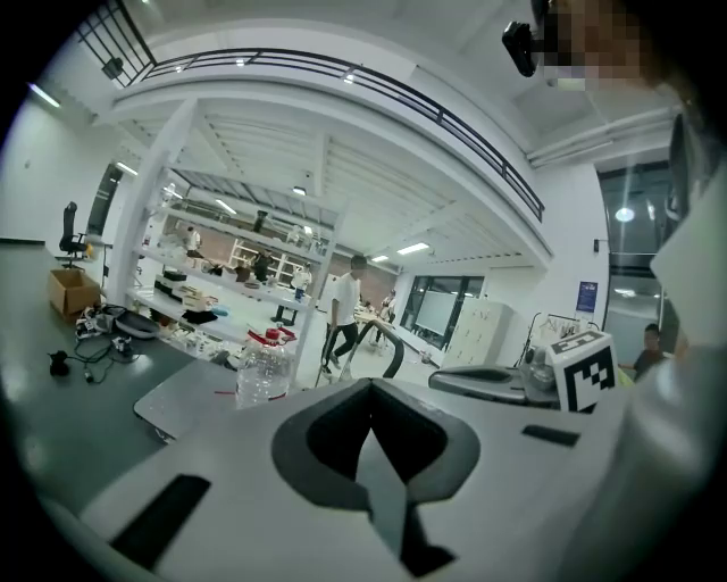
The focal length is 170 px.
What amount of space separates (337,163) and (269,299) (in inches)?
82.81

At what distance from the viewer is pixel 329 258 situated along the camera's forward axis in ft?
4.40

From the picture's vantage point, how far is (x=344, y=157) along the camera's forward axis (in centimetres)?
193.4

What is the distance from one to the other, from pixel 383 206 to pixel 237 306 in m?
3.81

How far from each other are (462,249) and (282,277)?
5.05 meters

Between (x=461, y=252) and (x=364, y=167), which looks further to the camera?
(x=461, y=252)

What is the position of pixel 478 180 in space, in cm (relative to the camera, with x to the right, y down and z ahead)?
(125.3, -126.3, 151.0)

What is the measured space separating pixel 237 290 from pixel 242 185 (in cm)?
94.6

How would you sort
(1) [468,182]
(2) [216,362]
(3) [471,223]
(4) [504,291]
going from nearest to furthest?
(2) [216,362]
(1) [468,182]
(3) [471,223]
(4) [504,291]

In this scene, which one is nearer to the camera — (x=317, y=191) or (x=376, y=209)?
(x=317, y=191)

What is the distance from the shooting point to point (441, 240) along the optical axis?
3.51 meters

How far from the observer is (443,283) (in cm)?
505.7

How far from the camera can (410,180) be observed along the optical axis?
6.664 ft

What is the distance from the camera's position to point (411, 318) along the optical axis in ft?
18.14

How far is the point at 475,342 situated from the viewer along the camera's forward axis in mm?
2755

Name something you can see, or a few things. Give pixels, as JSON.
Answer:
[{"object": "jug", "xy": [260, 366]}]

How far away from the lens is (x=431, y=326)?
16.334ft

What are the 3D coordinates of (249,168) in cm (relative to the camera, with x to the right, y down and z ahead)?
(-227.7, -242.3, 252.1)
